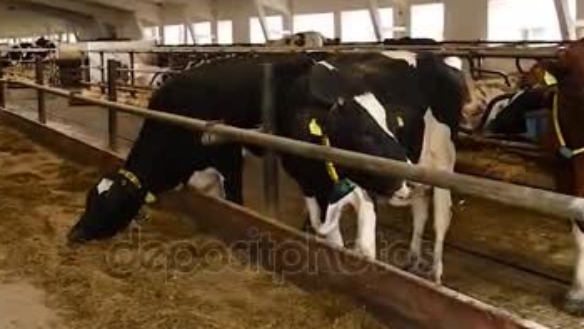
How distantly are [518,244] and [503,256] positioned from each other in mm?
269

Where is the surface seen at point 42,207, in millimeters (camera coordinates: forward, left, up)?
(5579, 1793, -312)

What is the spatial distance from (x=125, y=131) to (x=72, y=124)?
3.65ft

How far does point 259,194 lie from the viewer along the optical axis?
628 cm

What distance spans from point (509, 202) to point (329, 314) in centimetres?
120

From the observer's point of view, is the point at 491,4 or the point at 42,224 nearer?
the point at 42,224

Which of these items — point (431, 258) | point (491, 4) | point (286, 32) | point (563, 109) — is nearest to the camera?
point (563, 109)

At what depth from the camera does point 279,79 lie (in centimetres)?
444

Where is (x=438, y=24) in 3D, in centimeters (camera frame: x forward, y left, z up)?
(1694, -316, 303)

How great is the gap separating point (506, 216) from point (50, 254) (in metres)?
3.09

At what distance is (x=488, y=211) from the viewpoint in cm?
565

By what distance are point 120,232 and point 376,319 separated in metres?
2.03

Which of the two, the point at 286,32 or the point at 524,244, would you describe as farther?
the point at 286,32

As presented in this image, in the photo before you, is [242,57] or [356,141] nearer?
[356,141]

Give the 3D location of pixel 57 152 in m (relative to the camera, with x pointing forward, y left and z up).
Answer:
(8.07, 2.44, 0.12)

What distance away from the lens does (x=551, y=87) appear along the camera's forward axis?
4072mm

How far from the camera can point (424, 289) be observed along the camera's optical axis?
2.92 m

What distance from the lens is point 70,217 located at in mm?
5267

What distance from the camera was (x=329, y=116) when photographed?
13.0 feet

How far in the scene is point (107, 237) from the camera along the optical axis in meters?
4.54

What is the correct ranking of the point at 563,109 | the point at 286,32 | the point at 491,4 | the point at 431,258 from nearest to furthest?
the point at 563,109 → the point at 431,258 → the point at 491,4 → the point at 286,32

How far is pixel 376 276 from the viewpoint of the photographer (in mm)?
3183

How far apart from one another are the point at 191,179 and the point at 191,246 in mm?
751
